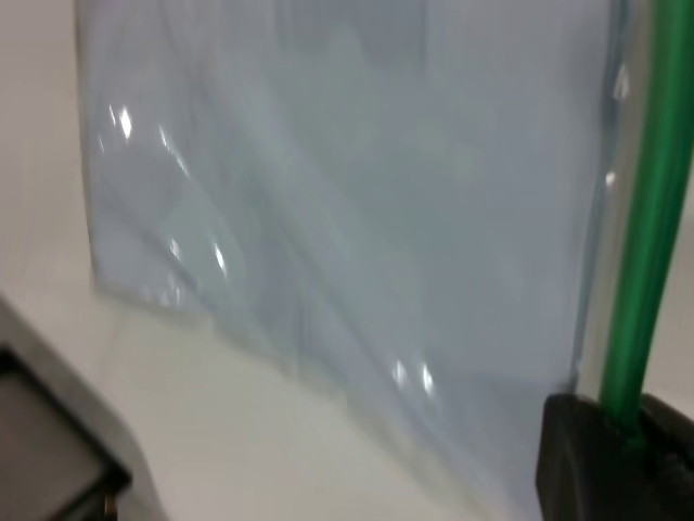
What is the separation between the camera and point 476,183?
0.22m

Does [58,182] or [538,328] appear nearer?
[538,328]

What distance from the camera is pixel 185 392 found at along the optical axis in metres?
0.28

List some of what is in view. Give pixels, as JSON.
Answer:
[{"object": "green strip", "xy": [652, 217]}]

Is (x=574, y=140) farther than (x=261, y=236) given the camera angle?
No

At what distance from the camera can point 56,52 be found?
0.26m

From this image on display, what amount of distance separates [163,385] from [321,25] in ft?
0.54

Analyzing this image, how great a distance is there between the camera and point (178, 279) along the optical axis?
0.27m

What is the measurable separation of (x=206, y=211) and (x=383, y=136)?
78 mm

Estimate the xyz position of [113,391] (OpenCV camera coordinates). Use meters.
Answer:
(-0.102, 0.056, 0.297)

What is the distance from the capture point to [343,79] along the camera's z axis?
227 mm

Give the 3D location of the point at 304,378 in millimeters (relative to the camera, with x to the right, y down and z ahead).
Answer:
(-15, 45, 263)

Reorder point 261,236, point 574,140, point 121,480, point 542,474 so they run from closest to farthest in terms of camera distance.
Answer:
point 542,474, point 574,140, point 261,236, point 121,480

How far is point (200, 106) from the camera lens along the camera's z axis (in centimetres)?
24.8

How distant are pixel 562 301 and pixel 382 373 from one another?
0.235 feet

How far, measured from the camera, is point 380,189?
0.763 ft

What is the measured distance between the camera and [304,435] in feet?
0.88

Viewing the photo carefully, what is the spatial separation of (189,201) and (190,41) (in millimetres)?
59
